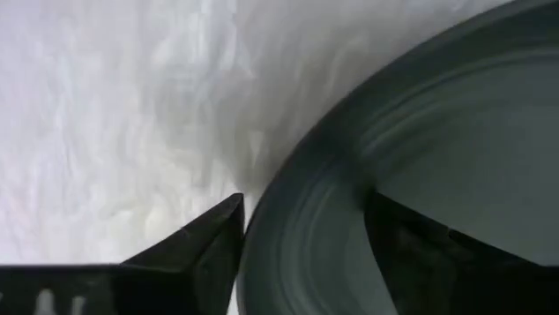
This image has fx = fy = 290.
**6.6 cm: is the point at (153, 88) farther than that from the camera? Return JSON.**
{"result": true}

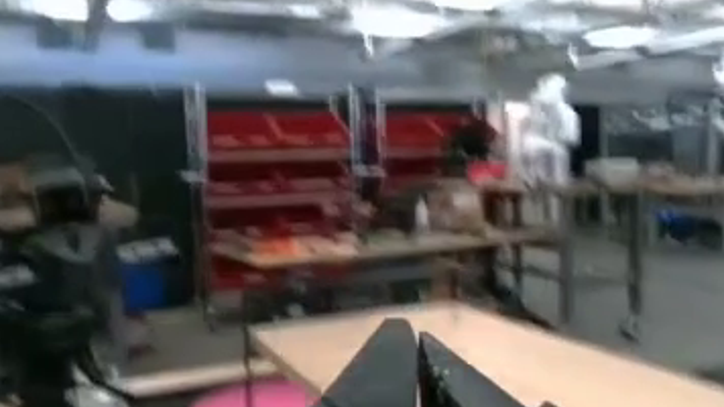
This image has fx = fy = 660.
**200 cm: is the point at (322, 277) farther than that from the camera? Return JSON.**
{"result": true}

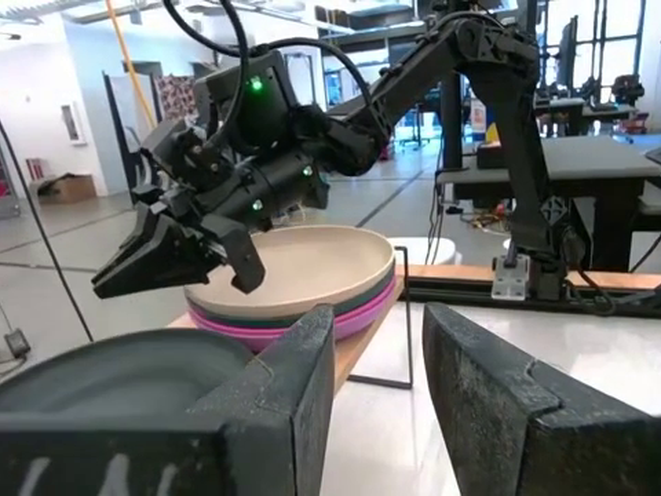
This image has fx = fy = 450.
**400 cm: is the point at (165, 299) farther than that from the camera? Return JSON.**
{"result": false}

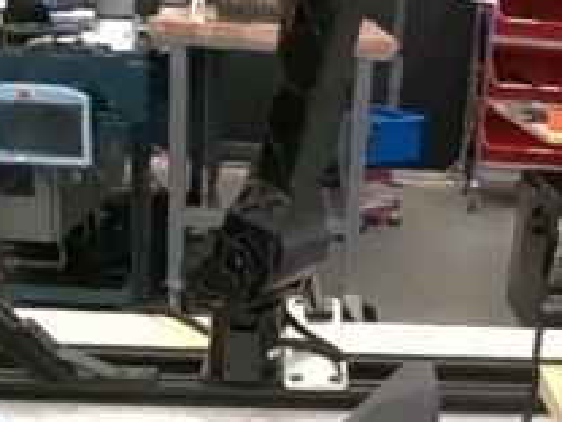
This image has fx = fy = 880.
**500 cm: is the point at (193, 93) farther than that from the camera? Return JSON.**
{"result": false}

